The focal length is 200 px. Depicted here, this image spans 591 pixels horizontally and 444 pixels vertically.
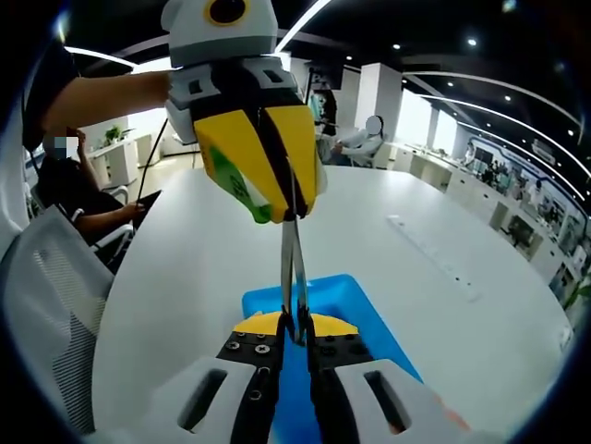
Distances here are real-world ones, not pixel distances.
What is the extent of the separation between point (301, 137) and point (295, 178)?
2.1 centimetres

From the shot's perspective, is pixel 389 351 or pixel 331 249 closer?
pixel 389 351

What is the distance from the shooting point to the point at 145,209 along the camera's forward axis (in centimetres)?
71.0

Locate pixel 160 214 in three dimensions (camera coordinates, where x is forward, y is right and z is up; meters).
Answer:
(0.371, -0.315, 0.027)

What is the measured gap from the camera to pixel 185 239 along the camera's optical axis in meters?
0.312

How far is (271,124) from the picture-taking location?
0.258 ft

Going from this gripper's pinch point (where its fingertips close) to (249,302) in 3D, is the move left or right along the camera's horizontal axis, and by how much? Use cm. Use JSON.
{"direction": "left", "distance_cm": 4.8}

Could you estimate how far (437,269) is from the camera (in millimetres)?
303

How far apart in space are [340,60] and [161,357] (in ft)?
6.776

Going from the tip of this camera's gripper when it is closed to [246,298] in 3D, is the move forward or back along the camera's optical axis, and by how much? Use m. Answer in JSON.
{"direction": "forward", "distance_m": 0.046}

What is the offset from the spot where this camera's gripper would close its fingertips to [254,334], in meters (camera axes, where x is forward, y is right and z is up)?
(-0.045, -0.024, 0.011)

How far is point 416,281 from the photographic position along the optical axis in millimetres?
276

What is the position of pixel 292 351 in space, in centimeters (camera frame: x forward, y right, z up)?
(17.5, -0.5, -13.0)

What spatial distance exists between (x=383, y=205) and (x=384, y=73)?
4.133 meters

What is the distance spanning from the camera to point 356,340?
74mm

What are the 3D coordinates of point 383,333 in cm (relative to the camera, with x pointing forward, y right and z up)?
(15.2, 8.2, -10.1)

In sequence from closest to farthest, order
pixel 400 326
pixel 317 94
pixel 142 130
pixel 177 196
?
pixel 400 326 → pixel 177 196 → pixel 317 94 → pixel 142 130

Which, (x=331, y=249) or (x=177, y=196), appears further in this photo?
(x=177, y=196)

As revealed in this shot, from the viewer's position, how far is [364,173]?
812 mm

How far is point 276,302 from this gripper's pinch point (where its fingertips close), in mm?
70

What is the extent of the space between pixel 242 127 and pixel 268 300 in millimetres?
160

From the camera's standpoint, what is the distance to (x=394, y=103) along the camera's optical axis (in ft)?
10.706

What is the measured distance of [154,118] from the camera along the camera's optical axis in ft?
9.491

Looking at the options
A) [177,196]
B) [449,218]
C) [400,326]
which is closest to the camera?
[400,326]

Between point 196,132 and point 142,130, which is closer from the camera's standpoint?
point 196,132

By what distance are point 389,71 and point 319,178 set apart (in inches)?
181.68

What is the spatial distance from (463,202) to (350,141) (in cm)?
160.6
